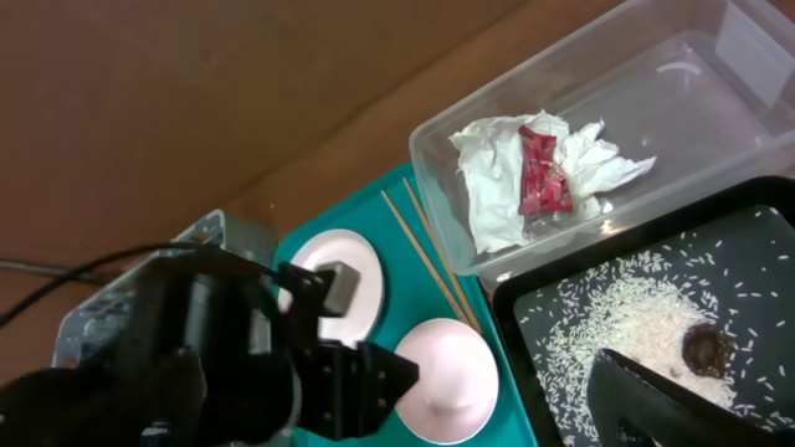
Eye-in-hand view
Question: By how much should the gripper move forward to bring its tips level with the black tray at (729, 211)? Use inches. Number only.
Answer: 10.2

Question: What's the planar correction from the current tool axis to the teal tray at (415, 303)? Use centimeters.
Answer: 2.4 to the right, 22.9 down

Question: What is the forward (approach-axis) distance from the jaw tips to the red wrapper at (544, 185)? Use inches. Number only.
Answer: 12.6

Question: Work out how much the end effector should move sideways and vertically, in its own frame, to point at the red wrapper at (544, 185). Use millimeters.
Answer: 152 to the right, 67 down

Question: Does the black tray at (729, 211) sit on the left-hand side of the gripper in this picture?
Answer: Nope

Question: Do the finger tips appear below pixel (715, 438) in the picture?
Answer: Nope

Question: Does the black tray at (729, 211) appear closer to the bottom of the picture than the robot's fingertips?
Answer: Nope

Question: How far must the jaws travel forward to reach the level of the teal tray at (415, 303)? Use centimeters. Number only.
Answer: 34.2

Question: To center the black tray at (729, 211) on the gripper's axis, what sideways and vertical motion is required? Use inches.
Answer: 11.8 to the right, 2.7 down

